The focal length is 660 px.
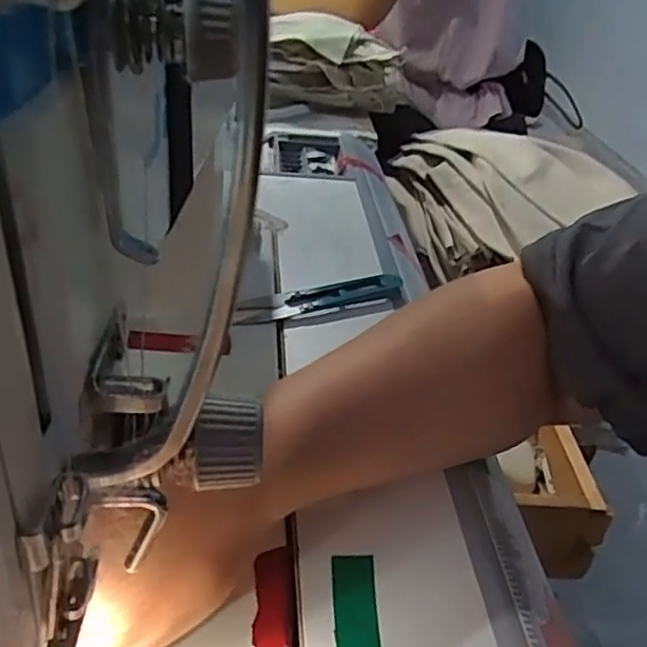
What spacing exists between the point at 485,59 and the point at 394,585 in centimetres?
116.8

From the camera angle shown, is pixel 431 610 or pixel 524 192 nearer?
pixel 431 610

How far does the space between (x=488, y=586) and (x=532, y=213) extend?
0.67 metres

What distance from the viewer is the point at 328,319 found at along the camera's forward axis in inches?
16.45

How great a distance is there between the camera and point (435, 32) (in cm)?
121.9

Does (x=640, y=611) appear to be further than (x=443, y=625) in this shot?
Yes

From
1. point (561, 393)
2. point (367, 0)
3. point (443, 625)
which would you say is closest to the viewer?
point (443, 625)

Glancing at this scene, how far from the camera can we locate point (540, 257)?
33.0cm

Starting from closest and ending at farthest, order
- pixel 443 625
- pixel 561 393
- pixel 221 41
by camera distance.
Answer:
1. pixel 221 41
2. pixel 443 625
3. pixel 561 393

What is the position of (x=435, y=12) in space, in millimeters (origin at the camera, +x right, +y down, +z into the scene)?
(195, -538, 1189)

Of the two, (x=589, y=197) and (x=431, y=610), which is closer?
(x=431, y=610)

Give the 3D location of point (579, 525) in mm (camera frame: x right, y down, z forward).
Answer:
(250, 198, 632)

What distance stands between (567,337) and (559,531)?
400 millimetres

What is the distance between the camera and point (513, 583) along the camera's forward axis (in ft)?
0.90

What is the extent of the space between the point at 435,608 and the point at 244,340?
19.5cm

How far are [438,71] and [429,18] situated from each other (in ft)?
0.35

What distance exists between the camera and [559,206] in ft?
2.92

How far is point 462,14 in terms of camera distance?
3.969 feet

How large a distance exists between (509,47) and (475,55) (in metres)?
0.10

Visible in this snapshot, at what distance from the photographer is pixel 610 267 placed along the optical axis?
0.29 m

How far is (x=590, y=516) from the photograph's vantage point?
0.63 m

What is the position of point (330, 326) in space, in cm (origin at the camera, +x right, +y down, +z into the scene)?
(0.4, 0.2, 41.6)

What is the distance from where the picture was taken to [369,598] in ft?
0.83
